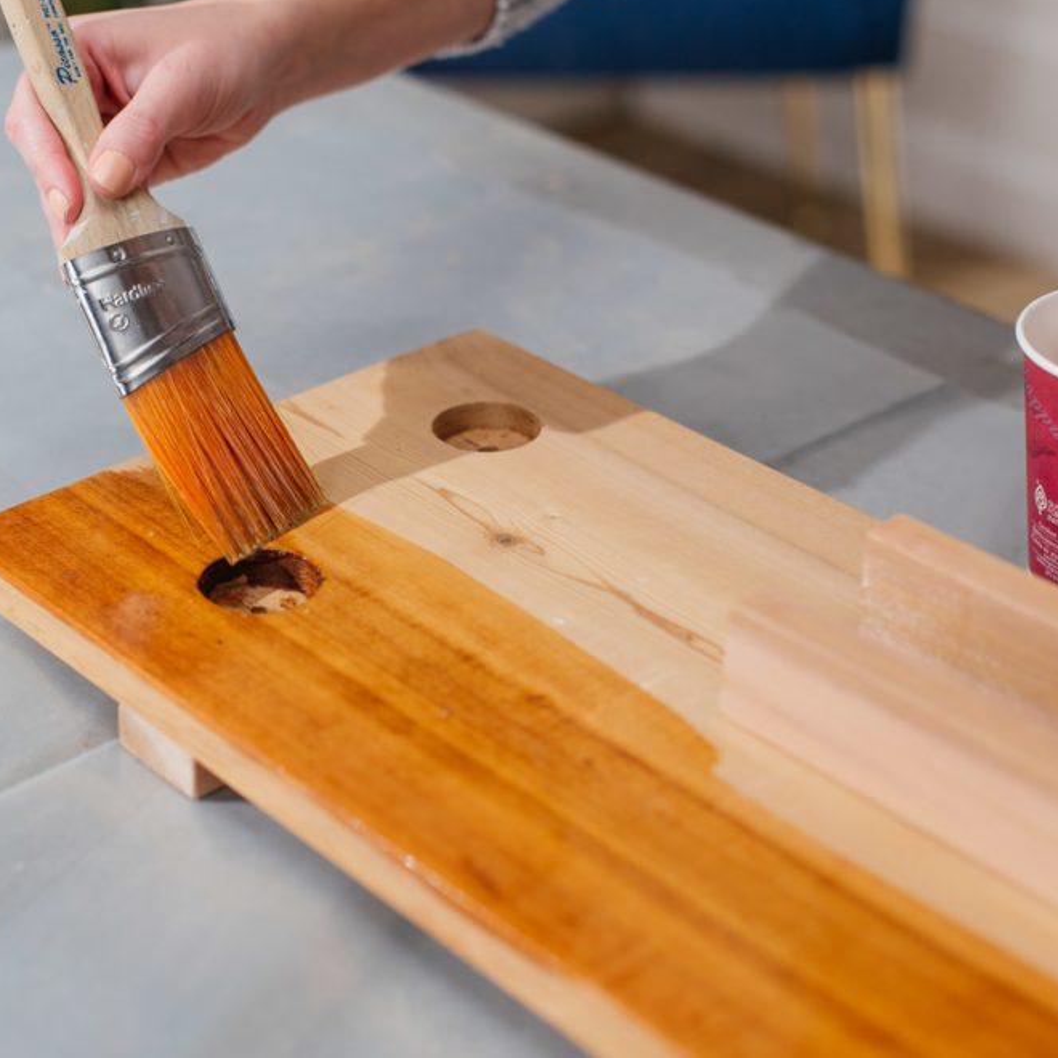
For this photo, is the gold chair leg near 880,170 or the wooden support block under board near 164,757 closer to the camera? The wooden support block under board
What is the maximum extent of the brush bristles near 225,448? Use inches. Around 2.9 inches
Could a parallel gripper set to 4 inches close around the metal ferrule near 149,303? Yes
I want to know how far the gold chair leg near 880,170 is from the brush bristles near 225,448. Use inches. Around 52.3 inches
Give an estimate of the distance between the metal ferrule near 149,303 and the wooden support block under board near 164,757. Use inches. Around 6.4 inches
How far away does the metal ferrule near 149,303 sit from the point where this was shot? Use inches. Around 37.5 inches
